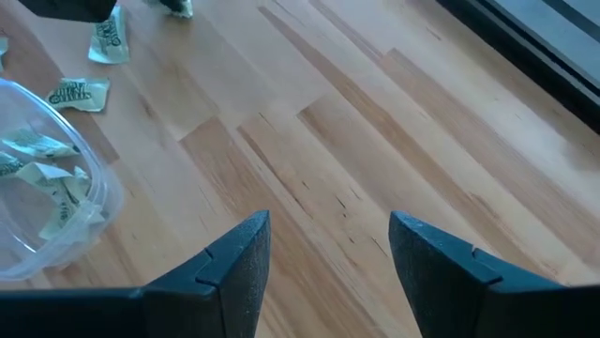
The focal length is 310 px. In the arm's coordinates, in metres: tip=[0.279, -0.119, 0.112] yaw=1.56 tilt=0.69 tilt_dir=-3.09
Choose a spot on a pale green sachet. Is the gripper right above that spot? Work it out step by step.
Pale green sachet: pixel (109, 50)
Where the gripper would land: (327, 249)
Offset right in the picture ≈ -0.194 m
Offset up in the picture ≈ 0.172 m
Picture right, in the arm's axes = (cos(yaw), sin(yaw)) = (cos(1.56), sin(1.56)) = (0.011, 1.000)
Picture up, in the arm's axes = (-sin(yaw), cos(yaw)) = (-1.000, 0.011)
Move = offset right × picture right + offset up × picture up = -0.194 × (0.011, 1.000) + 0.172 × (-1.000, 0.011) = (-0.174, -0.192) m
New position = tip + move = (0.279, -0.119) + (-0.174, -0.192) = (0.105, -0.311) m
Distance to move = √((-0.174)² + (-0.192)²) = 0.259 m
Lined up (within 0.02 m)? 0.259 ≥ 0.02, so no
